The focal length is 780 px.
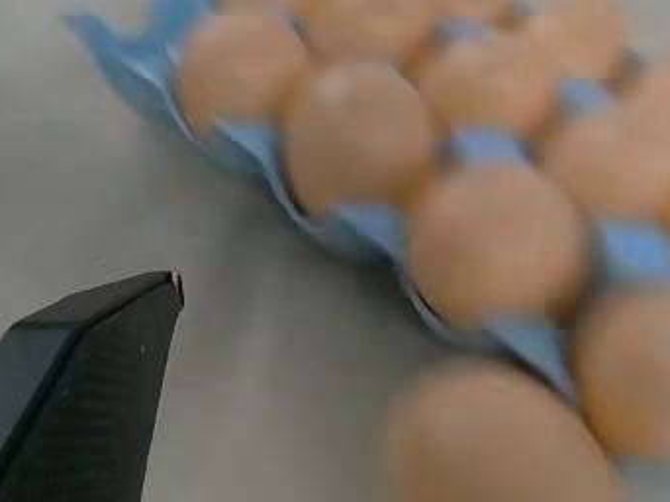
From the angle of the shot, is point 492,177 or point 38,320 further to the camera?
point 492,177

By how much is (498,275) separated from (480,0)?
147mm

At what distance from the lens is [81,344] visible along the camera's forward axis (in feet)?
0.245

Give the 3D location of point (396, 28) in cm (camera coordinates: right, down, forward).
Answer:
(2.1, -7.5, 26.0)

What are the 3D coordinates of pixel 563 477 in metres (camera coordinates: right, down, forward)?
(0.042, 0.042, 0.142)

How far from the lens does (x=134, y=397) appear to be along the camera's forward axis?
0.290ft

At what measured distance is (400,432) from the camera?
15.3cm

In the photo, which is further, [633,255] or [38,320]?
[633,255]

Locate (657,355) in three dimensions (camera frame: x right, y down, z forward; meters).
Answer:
(0.064, 0.021, 0.149)

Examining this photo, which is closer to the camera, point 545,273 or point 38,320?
point 38,320

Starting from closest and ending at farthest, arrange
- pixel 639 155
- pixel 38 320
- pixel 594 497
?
pixel 38 320
pixel 594 497
pixel 639 155

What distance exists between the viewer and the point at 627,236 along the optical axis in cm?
19.1

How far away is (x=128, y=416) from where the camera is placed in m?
0.086

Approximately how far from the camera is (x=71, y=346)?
0.074 meters

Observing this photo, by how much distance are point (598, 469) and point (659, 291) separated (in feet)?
0.137

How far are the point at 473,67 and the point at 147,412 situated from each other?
172 millimetres

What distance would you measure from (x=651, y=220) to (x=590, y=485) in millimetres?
86

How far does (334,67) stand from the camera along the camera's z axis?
21.9cm

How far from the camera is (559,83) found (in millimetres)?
241

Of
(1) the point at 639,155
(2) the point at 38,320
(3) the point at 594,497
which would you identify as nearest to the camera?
(2) the point at 38,320

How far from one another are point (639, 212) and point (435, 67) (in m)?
0.078

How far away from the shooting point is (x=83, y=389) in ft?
0.243

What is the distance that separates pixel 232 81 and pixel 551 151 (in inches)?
3.60
